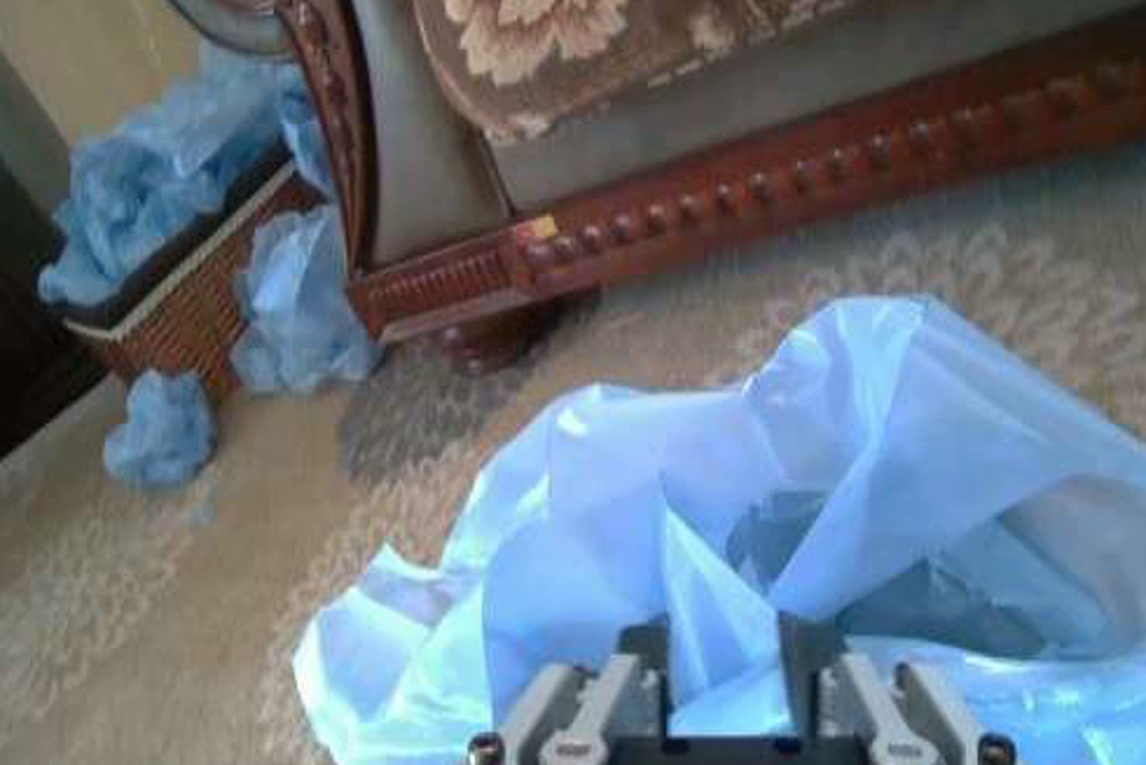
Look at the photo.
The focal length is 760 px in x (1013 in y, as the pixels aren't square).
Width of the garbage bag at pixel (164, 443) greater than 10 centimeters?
yep
